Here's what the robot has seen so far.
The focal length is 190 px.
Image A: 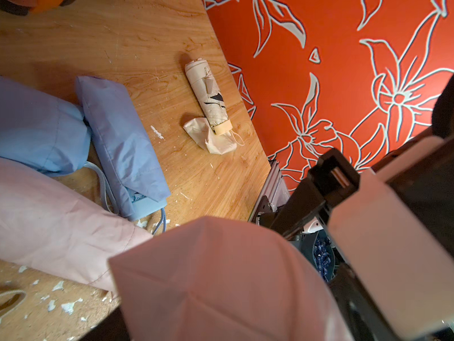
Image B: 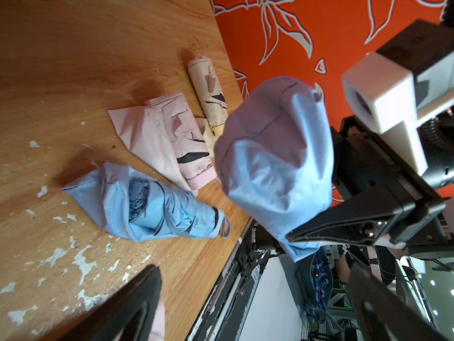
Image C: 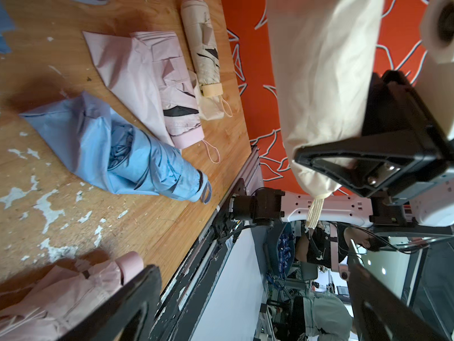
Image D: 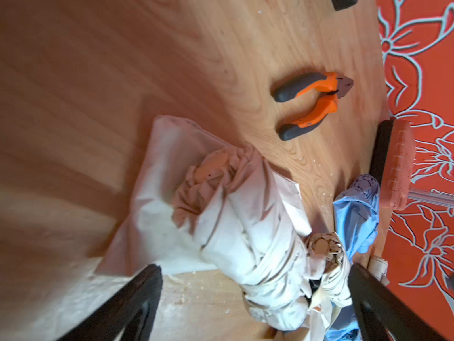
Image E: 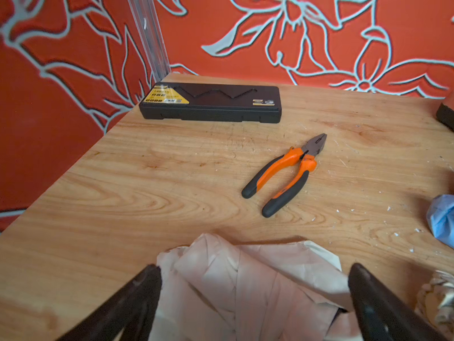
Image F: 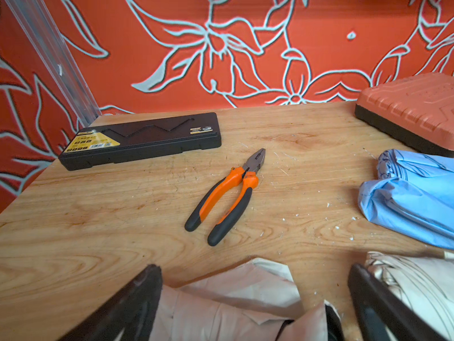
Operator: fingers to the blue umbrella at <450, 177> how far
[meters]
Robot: 0.267
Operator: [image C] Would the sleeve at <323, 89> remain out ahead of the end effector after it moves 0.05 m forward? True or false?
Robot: True
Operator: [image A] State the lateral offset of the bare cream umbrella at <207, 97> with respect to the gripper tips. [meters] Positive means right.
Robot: -0.104
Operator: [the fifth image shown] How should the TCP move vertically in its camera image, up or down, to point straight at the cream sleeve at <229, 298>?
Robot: down
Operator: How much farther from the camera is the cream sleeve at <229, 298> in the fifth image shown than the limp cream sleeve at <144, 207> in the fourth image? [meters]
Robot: 0.029
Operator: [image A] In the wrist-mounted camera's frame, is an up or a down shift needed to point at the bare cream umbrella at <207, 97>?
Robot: up
